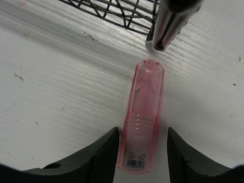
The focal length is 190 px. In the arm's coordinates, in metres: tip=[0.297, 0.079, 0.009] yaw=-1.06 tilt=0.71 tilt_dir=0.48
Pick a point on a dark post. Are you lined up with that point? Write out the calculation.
Dark post: pixel (172, 19)
Spot straight below the gripper: (142, 131)
Gap right in the picture ≈ 0.010 m
Gap up in the picture ≈ 0.056 m
Picture right, in the arm's axes = (cos(yaw), sin(yaw)) = (cos(-1.06), sin(-1.06)) = (0.489, -0.872)
Picture up, in the arm's axes = (-sin(yaw), cos(yaw)) = (0.872, 0.489)
Move = gap right * picture right + gap up * picture up = 0.010 * (0.489, -0.872) + 0.056 * (0.872, 0.489) = (0.054, 0.019) m
Goal = tip + move = (0.297, 0.079) + (0.054, 0.019) = (0.351, 0.098) m
Distance to move = sqrt(0.054^2 + 0.019^2) = 0.057 m
Lined up (within 0.02 m)? 0.057 >= 0.02, so no
